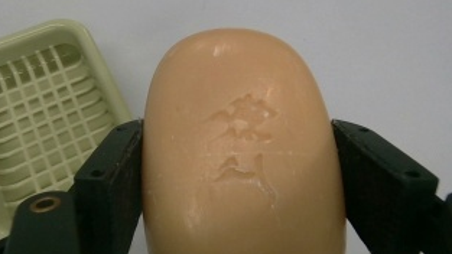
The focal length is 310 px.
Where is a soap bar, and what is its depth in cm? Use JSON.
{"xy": [244, 212], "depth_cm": 7.1}
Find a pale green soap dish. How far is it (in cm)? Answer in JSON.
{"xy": [35, 106], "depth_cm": 18.3}
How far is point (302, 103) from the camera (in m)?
0.084
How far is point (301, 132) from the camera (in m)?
0.080
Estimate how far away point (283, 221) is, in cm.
7.2
